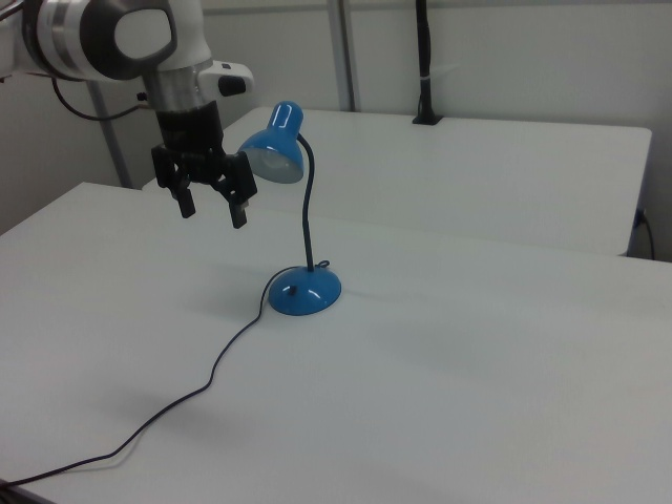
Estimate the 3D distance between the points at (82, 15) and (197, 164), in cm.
23.2
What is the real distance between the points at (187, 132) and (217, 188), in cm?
8.1
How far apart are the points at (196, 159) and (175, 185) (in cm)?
6.6
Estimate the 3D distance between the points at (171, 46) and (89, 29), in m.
0.094
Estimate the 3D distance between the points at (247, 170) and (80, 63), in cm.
23.3
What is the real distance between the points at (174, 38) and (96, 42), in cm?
9.4
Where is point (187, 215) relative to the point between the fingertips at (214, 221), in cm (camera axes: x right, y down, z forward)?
-4.1, -0.8, 1.5
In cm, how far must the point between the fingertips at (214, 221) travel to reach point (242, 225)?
5.5
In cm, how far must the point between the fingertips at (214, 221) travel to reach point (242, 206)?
6.1
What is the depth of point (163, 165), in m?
0.855
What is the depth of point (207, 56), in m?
0.754
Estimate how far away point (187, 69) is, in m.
0.733
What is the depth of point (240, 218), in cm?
83.6
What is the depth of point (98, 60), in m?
0.641
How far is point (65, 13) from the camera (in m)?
0.637
